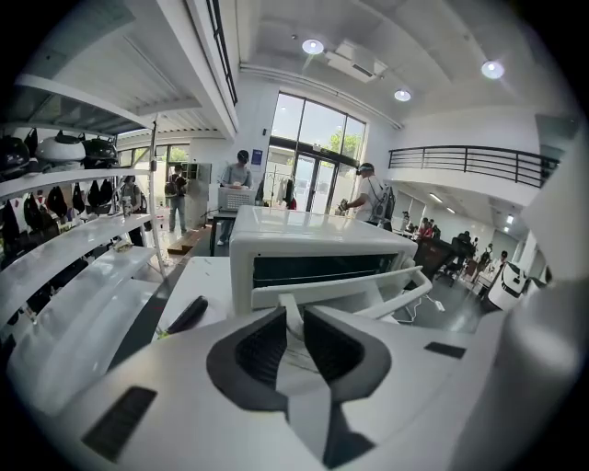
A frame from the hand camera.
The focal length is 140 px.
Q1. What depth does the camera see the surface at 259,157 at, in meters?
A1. 3.907 m.

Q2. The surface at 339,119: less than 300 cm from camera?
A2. No.

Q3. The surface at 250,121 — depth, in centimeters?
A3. 344.3 cm.

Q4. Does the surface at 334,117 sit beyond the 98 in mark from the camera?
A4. Yes.

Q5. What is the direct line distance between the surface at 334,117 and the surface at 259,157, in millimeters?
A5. 3270 mm.

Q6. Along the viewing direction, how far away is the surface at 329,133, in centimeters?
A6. 428.0 cm.

